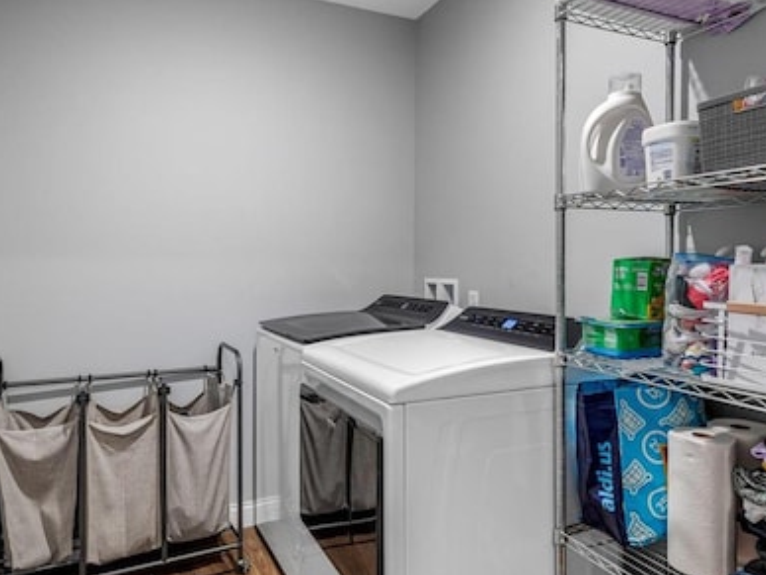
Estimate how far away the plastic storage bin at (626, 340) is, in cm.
136.3
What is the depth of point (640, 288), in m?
1.42
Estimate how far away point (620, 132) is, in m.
1.43
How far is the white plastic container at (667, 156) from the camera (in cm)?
119.7
